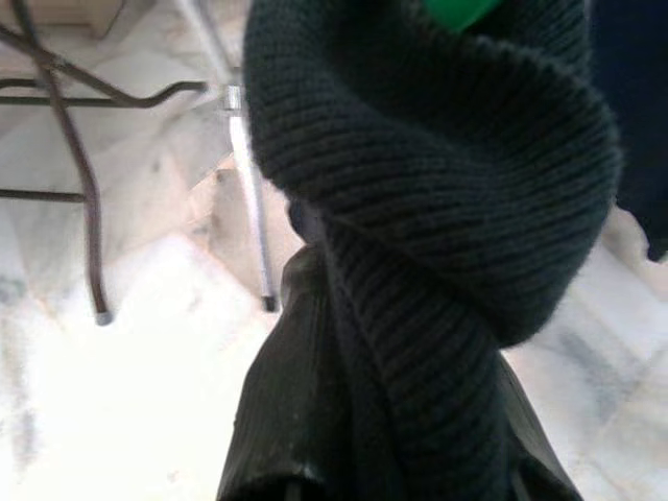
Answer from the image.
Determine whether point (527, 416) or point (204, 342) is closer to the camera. point (527, 416)
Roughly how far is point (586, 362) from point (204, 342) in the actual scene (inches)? 24.6 in
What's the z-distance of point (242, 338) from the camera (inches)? 28.4 in
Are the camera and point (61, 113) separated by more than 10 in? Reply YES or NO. YES
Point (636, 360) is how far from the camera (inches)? 26.1 in
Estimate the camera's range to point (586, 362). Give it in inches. 26.3 in
